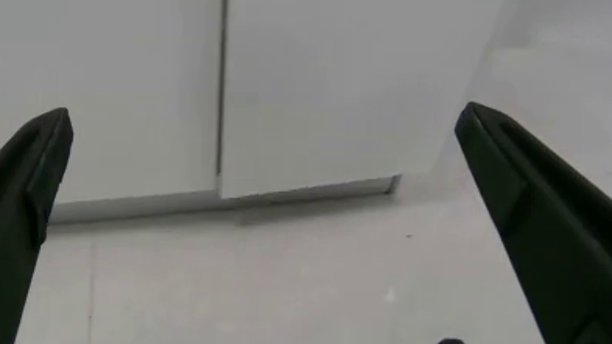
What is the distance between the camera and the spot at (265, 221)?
Around 908 mm
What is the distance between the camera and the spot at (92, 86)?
Around 623 mm
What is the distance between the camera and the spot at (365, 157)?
Around 843 mm
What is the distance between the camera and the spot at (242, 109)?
Around 708 mm
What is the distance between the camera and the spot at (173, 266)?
Around 815 mm
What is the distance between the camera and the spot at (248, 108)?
Around 709 mm
